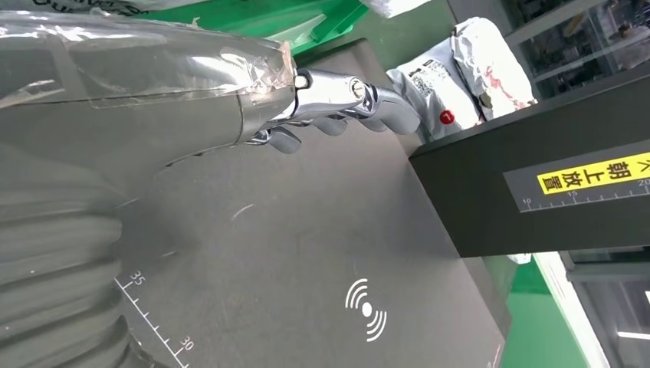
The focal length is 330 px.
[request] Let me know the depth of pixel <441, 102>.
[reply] 0.417 meters from the camera.
